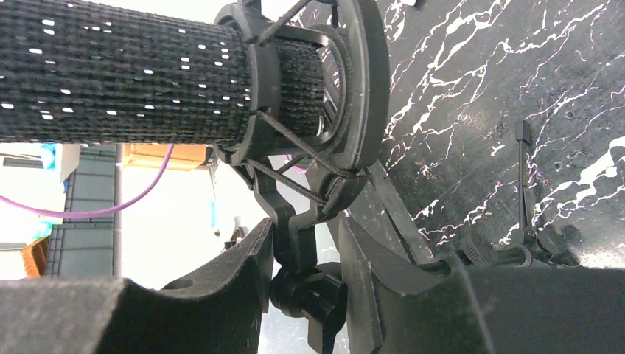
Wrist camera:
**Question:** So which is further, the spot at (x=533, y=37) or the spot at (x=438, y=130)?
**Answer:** the spot at (x=438, y=130)

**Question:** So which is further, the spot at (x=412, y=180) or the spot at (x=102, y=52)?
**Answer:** the spot at (x=412, y=180)

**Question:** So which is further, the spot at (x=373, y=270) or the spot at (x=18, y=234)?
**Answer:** the spot at (x=18, y=234)

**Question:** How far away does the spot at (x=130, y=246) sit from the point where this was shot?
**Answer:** 1.865 m

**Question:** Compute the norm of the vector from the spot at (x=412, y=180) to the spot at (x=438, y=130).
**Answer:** 0.069 m

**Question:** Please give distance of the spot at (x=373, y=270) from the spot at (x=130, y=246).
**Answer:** 2.122 m

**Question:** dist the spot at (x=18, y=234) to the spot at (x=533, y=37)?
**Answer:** 2.699 m

